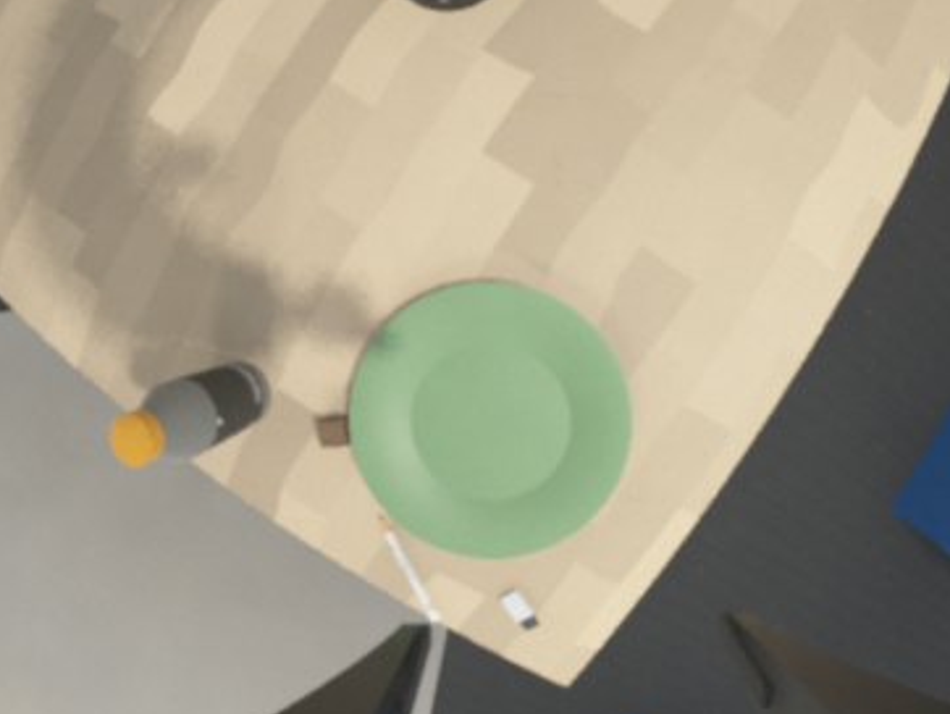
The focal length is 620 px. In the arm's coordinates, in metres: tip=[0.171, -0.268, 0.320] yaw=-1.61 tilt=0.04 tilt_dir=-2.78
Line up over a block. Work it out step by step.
Block: pixel (334, 431)
Spot straight below the gripper: (538, 399)
Error right in the picture ≈ -0.147 m
Error up in the picture ≈ -0.019 m
Picture right, in the arm's axes = (cos(yaw), sin(yaw)) = (cos(-1.61), sin(-1.61)) = (-0.039, -0.999)
Picture up, in the arm's axes = (-sin(yaw), cos(yaw)) = (0.999, -0.039)
Move = error right · picture right + error up · picture up = -0.147 · (-0.039, -0.999) + (-0.019) · (0.999, -0.039) = (-0.013, 0.148) m
Goal = tip + move = (0.171, -0.268) + (-0.013, 0.148) = (0.158, -0.120) m
Distance to move = √((-0.013)² + 0.148²) = 0.149 m
Lined up before moving (within 0.02 m)? 0.149 ≥ 0.02, so no
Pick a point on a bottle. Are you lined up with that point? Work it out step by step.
Bottle: pixel (192, 416)
Spot straight below the gripper: (538, 399)
Error right in the picture ≈ -0.208 m
Error up in the picture ≈ 0.012 m (as if seen from straight overhead; perspective puts the point's pixel below the landing spot)
Picture right, in the arm's axes = (cos(yaw), sin(yaw)) = (cos(-1.61), sin(-1.61)) = (-0.039, -0.999)
Picture up, in the arm's axes = (-sin(yaw), cos(yaw)) = (0.999, -0.039)
Move = error right · picture right + error up · picture up = -0.208 · (-0.039, -0.999) + 0.012 · (0.999, -0.039) = (0.020, 0.207) m
Goal = tip + move = (0.171, -0.268) + (0.020, 0.207) = (0.191, -0.061) m
Distance to move = √(0.020² + 0.207²) = 0.208 m
Lined up (within 0.02 m)? 0.208 ≥ 0.02, so no
